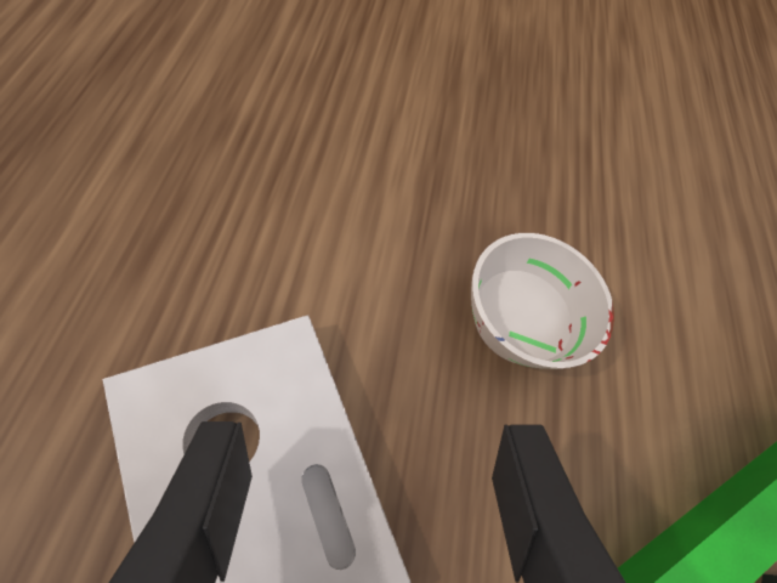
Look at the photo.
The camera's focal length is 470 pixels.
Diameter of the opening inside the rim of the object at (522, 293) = 54 mm
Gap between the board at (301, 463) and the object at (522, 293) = 59 mm
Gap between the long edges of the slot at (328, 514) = 9 mm
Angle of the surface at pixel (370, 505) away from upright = 90 deg
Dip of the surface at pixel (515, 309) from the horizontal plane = 0 deg
